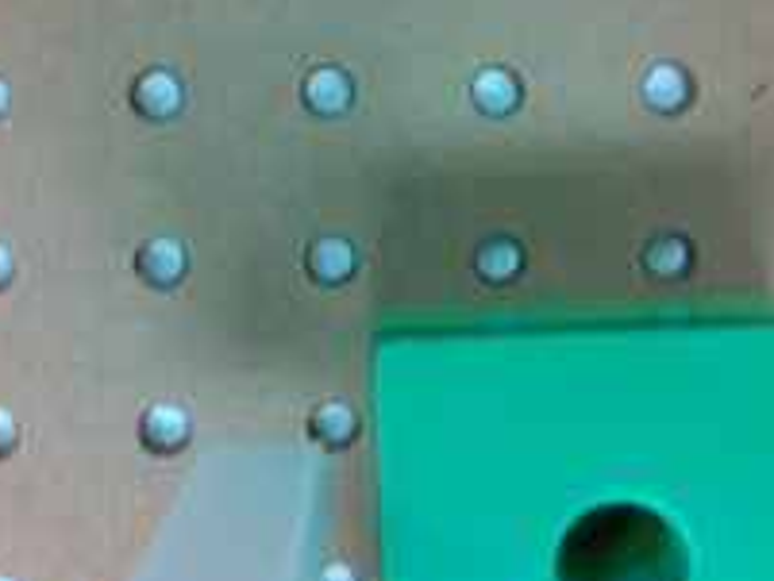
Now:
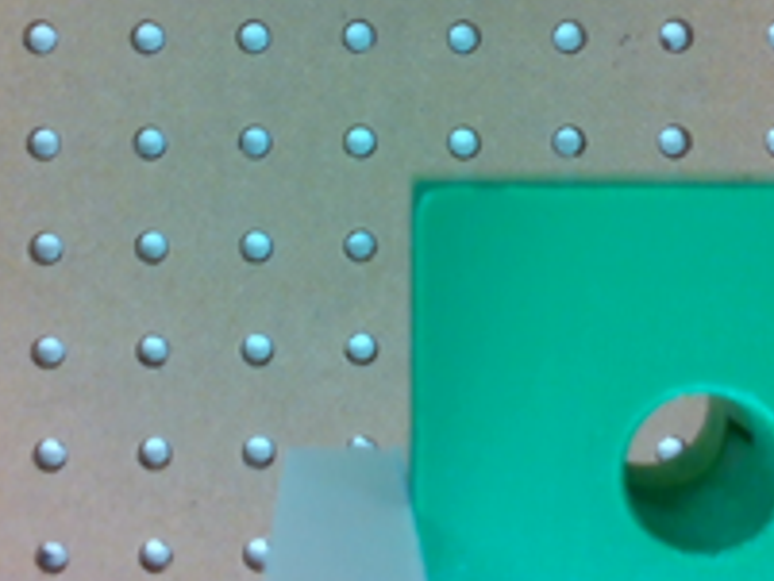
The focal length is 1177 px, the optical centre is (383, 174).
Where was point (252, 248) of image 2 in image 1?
[158, 433]
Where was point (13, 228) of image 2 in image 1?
out of view
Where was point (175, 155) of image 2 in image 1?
[30, 287]
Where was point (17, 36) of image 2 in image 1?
out of view
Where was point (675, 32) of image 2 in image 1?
out of view
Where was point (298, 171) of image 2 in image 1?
[231, 309]
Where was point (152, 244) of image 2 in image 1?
out of view
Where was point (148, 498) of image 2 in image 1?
out of view
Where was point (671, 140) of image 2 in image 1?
out of view
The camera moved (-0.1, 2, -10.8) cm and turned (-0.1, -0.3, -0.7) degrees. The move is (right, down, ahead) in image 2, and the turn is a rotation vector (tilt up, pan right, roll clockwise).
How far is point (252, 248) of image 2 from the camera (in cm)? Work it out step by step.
In image 1: (158, 433)
Lens distortion: small
With the camera's turn undone = (158, 433) rotated by (0.1, 0.3, 0.7) degrees = (161, 428)
Parallax in y = 428 - 248 = 180 px
Pixels from centre = 428 - 174 = 254 px
Depth = (focal length × move down - pixels from centre × move ahead) / parallax = (1177 × 2 - 254 × (-10.8)) / 180 = (2354 - (-2743.2)) / 180 = 5097.2 / 180 = 28.3 cm
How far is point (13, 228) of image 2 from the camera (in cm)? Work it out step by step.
In image 1: out of view, so can't triangulate
Depth ≈ 28.5 cm
